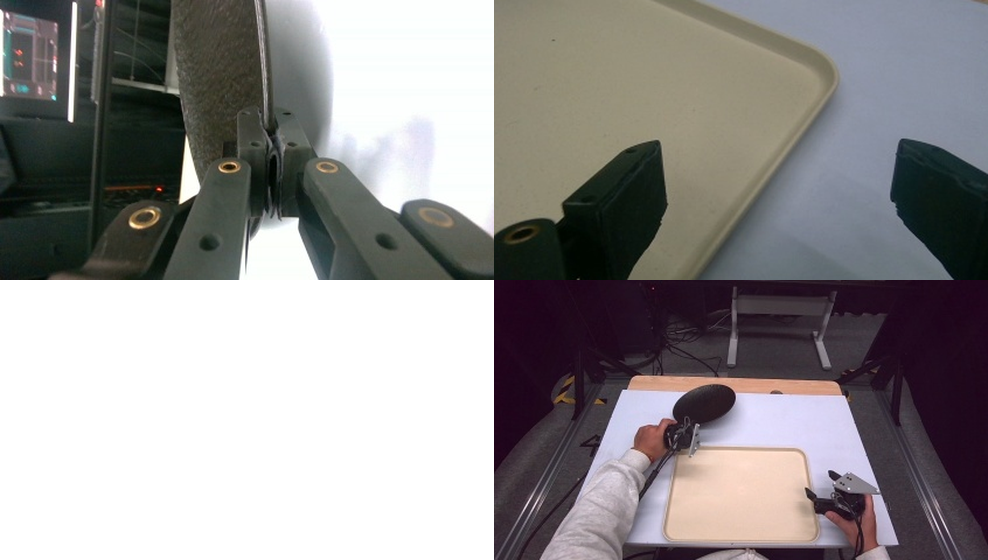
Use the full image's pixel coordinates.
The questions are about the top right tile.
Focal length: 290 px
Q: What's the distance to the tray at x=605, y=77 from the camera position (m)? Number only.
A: 0.182
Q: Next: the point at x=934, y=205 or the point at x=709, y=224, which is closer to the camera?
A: point at x=934, y=205
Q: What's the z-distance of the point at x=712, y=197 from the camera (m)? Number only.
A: 0.135
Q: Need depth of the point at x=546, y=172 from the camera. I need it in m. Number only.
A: 0.138
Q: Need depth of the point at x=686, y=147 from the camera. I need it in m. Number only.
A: 0.152
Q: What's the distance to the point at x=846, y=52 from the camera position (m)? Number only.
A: 0.225
